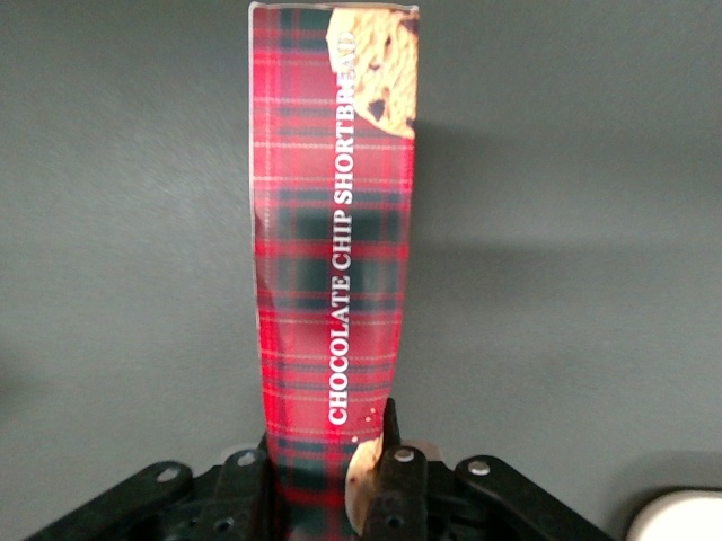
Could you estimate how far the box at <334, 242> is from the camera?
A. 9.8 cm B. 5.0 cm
A
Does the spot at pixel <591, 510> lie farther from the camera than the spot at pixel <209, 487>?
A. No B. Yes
B
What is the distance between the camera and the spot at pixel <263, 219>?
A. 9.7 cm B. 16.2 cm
A
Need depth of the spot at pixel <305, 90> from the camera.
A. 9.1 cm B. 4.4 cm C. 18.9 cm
A
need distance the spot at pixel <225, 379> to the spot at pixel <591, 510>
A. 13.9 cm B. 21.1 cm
B
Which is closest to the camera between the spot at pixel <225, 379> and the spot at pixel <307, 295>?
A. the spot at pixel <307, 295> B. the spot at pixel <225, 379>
A
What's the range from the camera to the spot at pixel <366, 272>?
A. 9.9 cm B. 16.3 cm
A
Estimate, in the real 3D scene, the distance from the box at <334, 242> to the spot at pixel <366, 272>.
1.0 cm.
